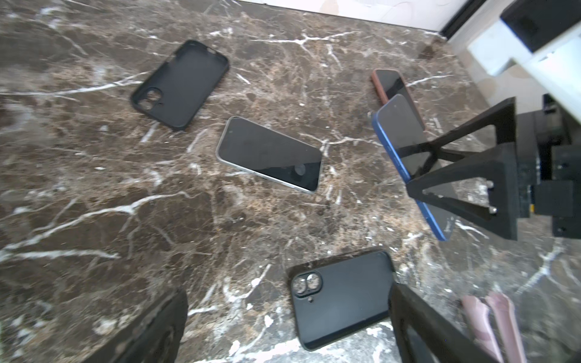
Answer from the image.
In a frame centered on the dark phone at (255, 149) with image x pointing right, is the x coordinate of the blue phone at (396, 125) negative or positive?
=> positive
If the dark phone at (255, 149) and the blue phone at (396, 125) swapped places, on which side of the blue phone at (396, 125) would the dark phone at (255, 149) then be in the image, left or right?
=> right
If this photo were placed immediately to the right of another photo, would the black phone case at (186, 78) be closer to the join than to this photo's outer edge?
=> yes
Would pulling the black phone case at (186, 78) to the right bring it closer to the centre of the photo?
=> yes
